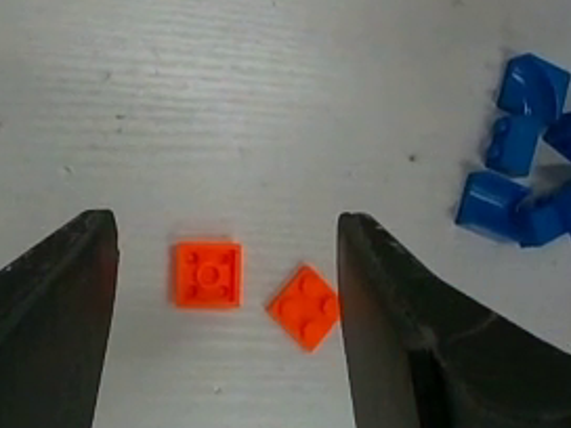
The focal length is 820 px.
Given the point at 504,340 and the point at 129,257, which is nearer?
the point at 504,340

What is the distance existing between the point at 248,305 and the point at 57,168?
0.058 meters

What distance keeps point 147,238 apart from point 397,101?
0.079m

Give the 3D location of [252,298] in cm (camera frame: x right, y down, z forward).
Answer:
(-0.8, 2.1, 21.1)

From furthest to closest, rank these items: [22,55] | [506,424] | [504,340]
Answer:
1. [22,55]
2. [504,340]
3. [506,424]

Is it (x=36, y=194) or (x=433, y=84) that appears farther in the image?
(x=433, y=84)

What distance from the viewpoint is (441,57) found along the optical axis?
0.233m

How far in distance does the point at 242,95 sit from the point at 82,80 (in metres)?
0.041

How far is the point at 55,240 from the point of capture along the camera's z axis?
12.7 centimetres

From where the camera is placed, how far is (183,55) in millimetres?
207

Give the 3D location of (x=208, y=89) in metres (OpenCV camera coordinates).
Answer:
(-0.020, -0.032, 0.209)

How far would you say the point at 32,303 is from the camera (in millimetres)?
100

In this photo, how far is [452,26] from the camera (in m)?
0.234

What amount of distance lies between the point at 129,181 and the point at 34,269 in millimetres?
90

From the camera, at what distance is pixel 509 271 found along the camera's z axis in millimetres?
237

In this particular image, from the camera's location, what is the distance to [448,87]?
233 mm

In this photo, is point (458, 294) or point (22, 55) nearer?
point (458, 294)

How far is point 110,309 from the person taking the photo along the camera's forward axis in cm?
14.5

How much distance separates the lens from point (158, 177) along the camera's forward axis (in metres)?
0.204

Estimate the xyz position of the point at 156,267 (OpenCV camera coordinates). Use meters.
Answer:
(-0.032, 0.013, 0.203)

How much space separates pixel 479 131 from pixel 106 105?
0.348 ft

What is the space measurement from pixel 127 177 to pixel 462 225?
0.310ft

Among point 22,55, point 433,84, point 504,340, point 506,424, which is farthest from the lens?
point 433,84
